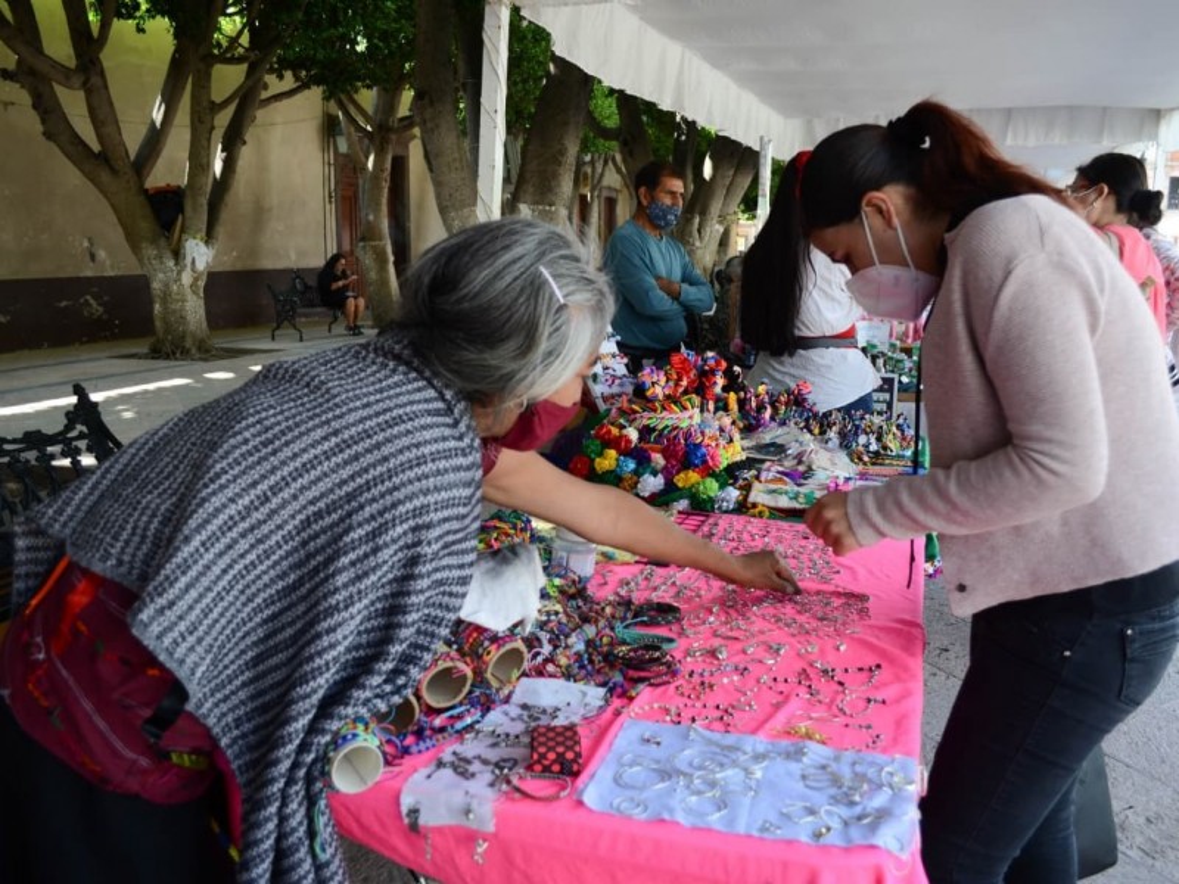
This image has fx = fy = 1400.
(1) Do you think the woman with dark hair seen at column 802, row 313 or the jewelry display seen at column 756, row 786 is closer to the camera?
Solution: the jewelry display
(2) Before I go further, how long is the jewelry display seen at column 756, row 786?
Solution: around 0.46 m
